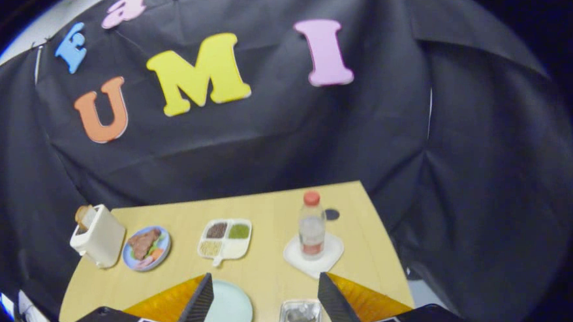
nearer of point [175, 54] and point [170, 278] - point [170, 278]
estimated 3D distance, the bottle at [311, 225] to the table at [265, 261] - 198 mm
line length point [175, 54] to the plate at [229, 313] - 828 mm
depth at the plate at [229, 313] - 330 mm
